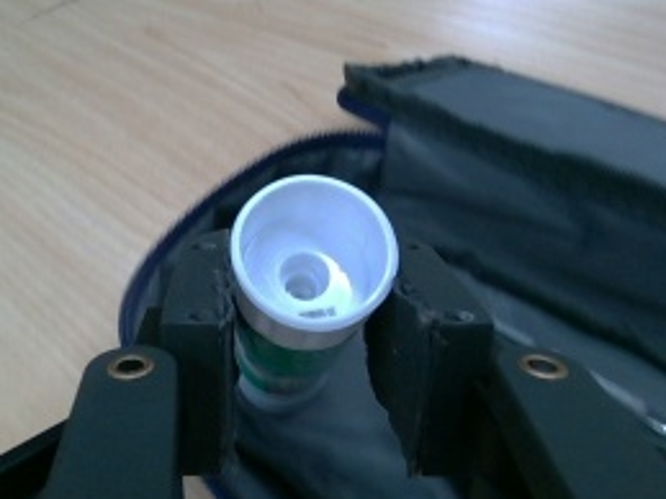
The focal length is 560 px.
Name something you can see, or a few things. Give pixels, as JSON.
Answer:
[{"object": "tube", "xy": [297, 322]}]

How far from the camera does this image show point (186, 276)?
8.7 cm

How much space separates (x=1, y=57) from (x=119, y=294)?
0.230 meters

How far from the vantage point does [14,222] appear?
0.232 metres

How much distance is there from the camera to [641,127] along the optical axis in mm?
209

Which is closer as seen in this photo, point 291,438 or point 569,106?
point 291,438

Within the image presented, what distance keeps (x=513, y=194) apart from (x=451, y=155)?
23mm

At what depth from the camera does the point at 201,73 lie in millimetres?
305

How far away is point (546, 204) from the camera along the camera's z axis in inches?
7.03

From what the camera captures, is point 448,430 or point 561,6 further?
point 561,6

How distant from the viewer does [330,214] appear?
0.096 meters

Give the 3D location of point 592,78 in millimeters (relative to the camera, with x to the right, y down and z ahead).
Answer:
(122, -81, 283)

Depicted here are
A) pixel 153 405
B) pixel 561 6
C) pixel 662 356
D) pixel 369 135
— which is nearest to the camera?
pixel 153 405

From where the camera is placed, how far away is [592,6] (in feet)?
1.073

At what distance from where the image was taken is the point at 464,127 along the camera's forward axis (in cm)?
18.6

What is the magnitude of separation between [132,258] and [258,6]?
0.212m

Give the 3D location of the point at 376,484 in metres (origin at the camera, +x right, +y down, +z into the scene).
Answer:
(0.011, 0.060, 0.145)

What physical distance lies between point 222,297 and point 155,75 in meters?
0.261
